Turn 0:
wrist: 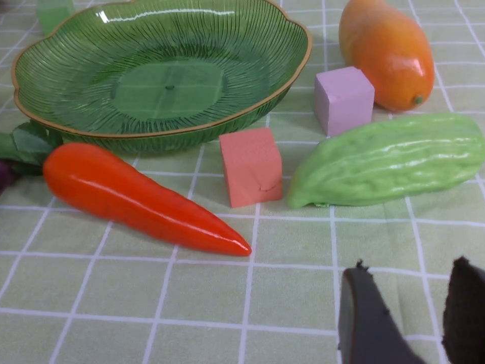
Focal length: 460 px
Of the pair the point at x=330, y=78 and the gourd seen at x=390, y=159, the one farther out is the point at x=330, y=78.
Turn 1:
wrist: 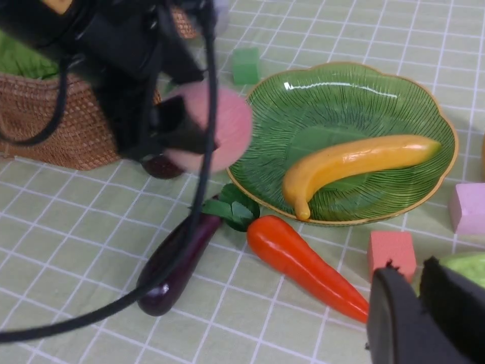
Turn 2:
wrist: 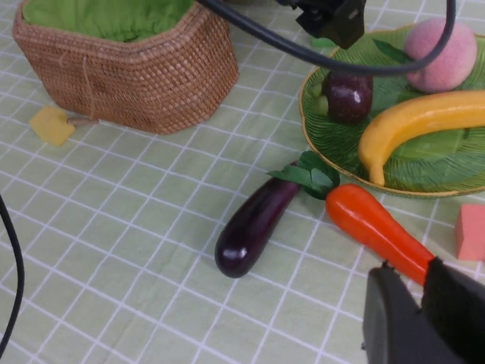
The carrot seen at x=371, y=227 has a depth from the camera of 41.7 cm.
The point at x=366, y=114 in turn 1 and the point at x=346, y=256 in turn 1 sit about 20.3 cm from each other.
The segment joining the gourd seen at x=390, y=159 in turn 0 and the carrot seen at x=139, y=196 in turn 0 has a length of 15.1 cm.
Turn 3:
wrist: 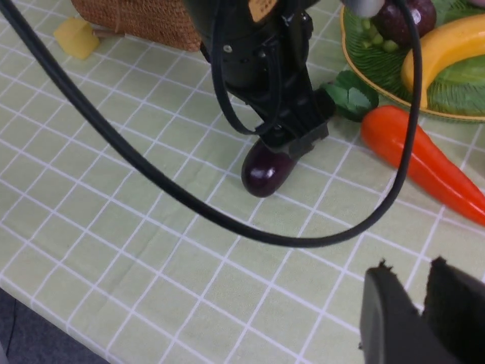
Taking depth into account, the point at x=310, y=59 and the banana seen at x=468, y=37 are 15.9 cm apart.
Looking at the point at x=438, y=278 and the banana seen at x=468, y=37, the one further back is the banana seen at x=468, y=37.
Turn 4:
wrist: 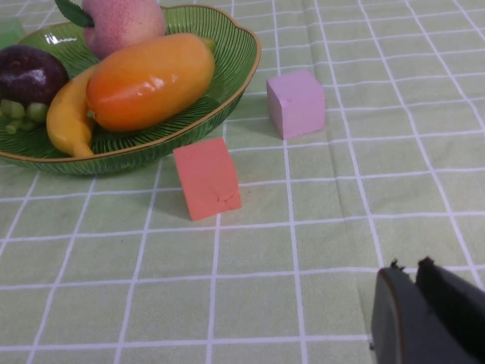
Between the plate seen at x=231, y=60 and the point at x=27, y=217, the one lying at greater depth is the plate seen at x=231, y=60.
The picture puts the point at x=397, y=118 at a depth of 36.1 cm.
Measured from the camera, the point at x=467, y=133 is 33.9 cm away.
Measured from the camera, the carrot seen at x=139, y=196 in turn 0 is 28.1 cm away.
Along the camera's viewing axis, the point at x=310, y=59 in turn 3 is 51.8 cm out.
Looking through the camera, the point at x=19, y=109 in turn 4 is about 36.2 cm away.
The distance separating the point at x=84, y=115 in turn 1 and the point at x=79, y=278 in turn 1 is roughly 17.6 cm.
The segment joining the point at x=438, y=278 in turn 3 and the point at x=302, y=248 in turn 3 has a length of 30.3 cm.
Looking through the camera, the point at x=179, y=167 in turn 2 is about 54.8 cm away.
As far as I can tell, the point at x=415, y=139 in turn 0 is 27.6 cm from the camera.
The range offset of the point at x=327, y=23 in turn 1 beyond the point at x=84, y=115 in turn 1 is 23.1 cm.
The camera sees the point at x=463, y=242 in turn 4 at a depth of 26.8 cm.
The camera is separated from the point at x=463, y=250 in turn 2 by 40.3 cm.
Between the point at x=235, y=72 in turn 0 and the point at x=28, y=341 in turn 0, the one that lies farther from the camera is the point at x=235, y=72 in turn 0.
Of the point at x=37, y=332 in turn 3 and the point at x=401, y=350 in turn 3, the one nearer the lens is the point at x=401, y=350 in turn 3.
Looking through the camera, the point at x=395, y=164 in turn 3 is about 41.6 cm away.
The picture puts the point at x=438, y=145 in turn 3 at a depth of 43.0 cm.
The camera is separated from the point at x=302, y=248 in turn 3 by 40.4 cm.
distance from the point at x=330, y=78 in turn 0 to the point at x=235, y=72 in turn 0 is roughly 11.4 cm
